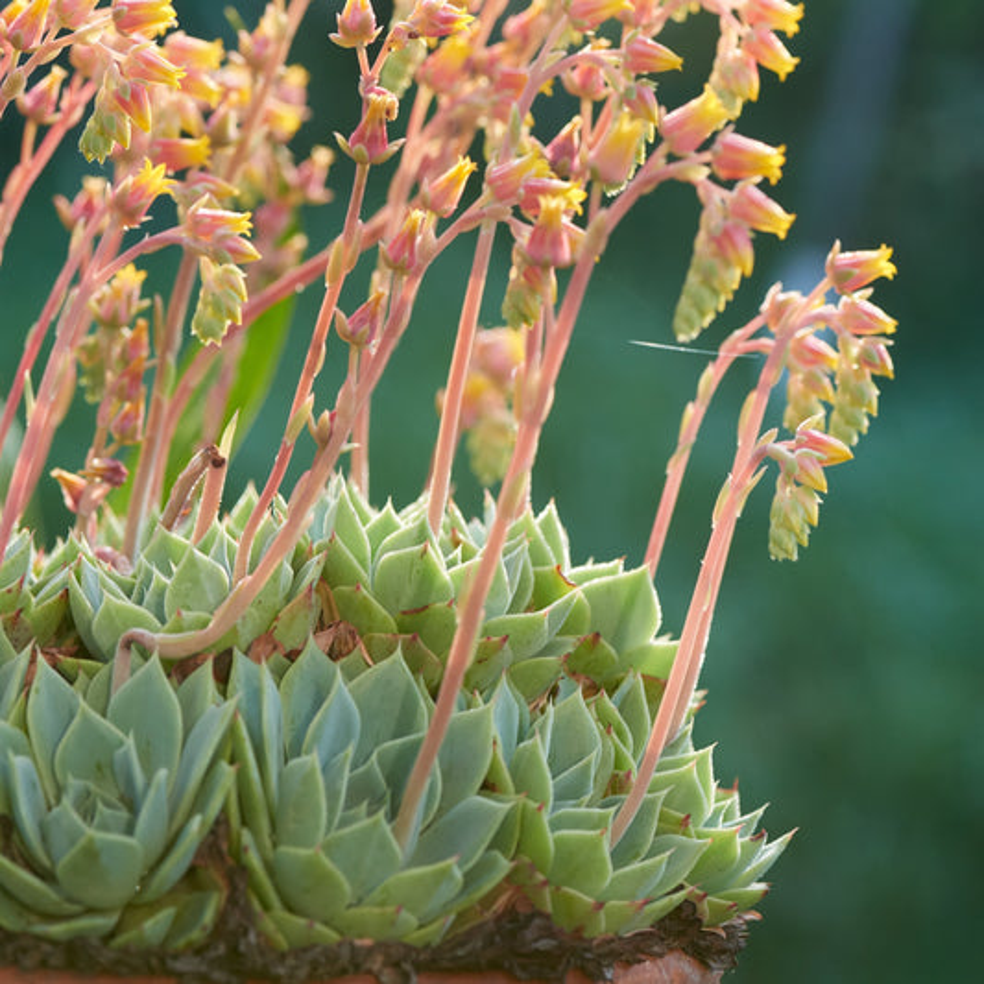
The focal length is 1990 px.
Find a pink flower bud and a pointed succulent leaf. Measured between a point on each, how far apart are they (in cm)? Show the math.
Pink flower bud: at (746, 157), depth ~ 46.2 cm
Pointed succulent leaf: at (252, 789), depth ~ 45.5 cm
Gap across the image ~ 18.5 cm
Depth gap = 46.2 - 45.5 = 0.7 cm
Straight-line distance = sqrt(gap across the image**2 + depth gap**2) = sqrt(18.5**2 + 0.7**2) = 18.5 cm
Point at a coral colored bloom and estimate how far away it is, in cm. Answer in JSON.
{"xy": [617, 150], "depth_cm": 43.0}
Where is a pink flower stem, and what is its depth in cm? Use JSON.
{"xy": [499, 536], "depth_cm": 43.3}
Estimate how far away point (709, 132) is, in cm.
46.8
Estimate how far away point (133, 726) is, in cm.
46.7
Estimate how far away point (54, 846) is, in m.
0.450
